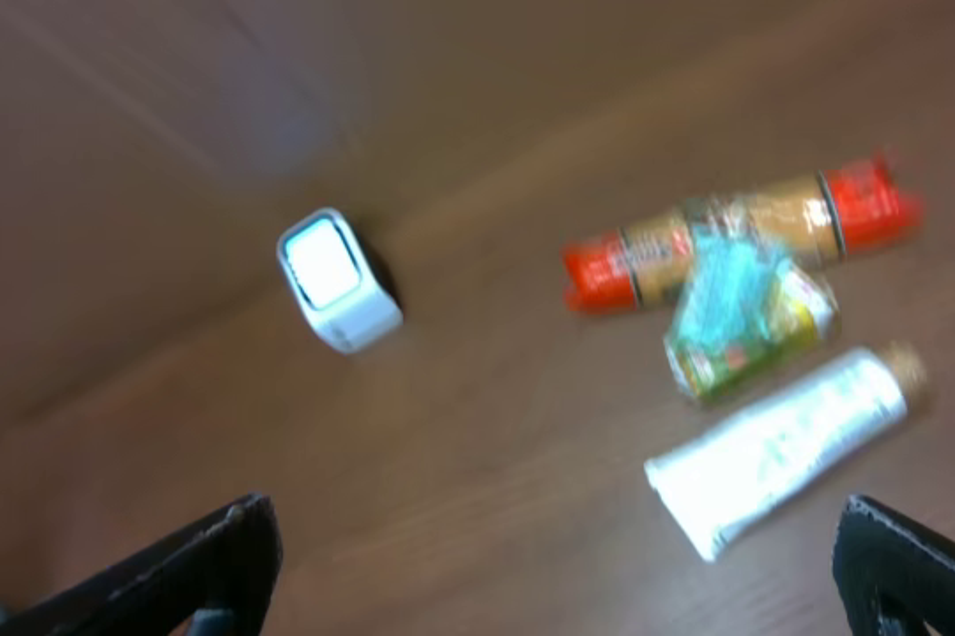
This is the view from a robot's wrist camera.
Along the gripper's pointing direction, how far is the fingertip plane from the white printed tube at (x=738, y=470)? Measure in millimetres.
280 mm.
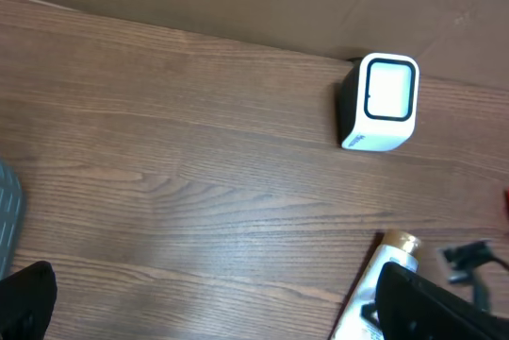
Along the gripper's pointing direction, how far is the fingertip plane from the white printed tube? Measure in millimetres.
197 mm.
